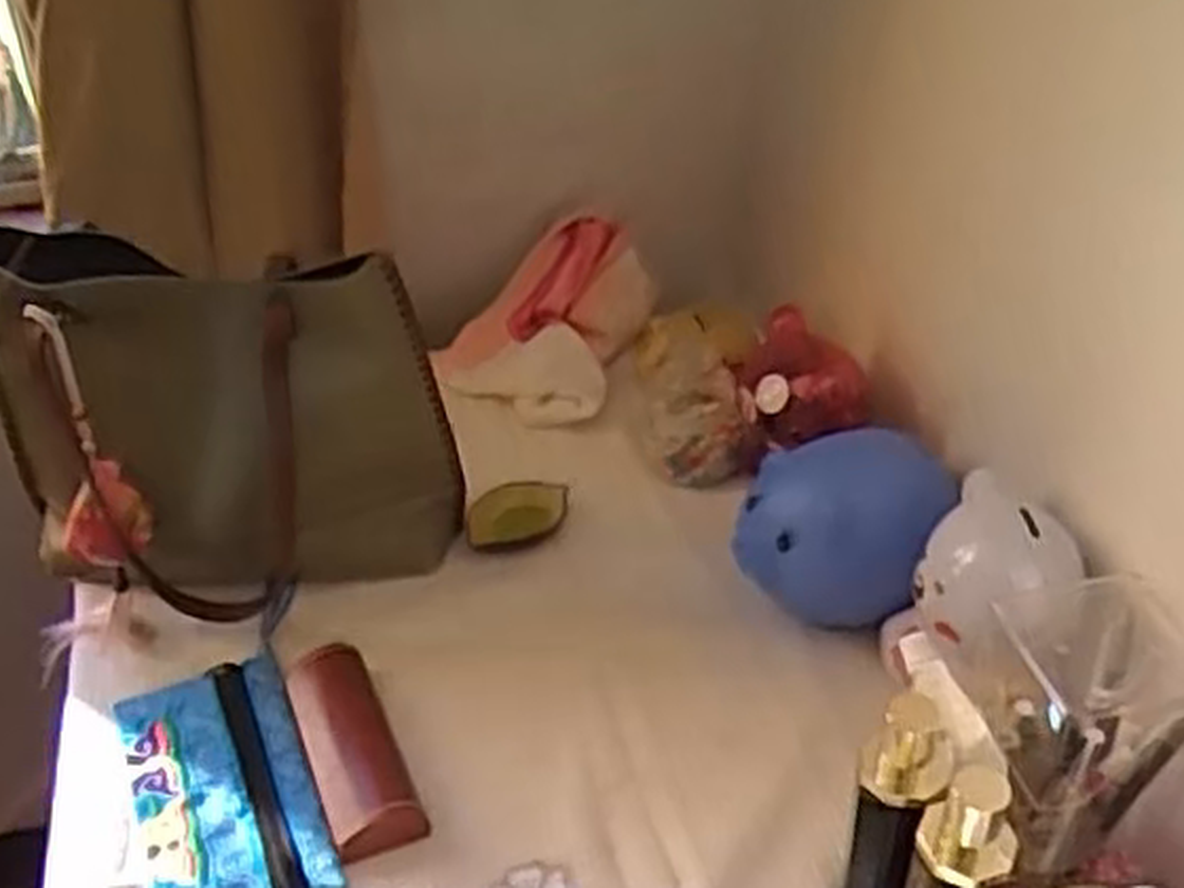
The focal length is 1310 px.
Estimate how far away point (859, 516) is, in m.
0.905
